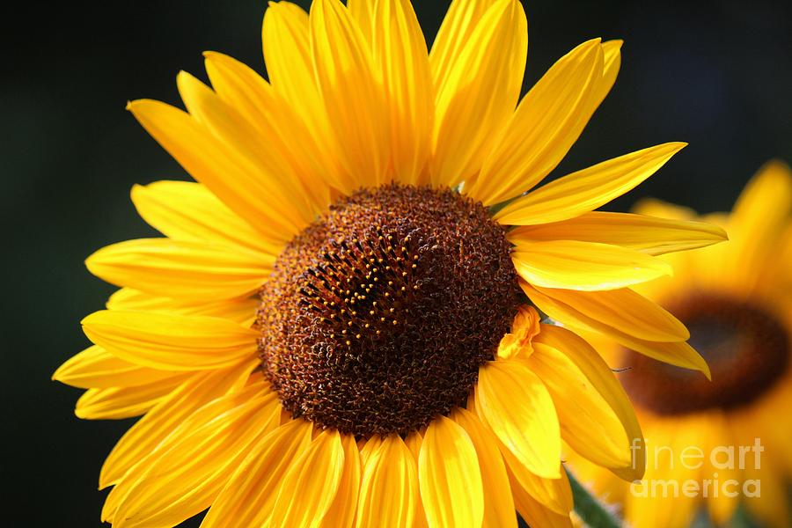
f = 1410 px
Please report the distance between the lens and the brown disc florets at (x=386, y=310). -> 43.7 centimetres.
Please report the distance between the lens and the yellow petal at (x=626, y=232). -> 41.2 centimetres.
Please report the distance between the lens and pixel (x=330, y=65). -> 43.8 centimetres.
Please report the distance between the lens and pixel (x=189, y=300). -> 47.3 centimetres.
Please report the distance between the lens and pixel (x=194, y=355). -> 45.9 centimetres.
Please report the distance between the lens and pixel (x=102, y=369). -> 46.1 centimetres.
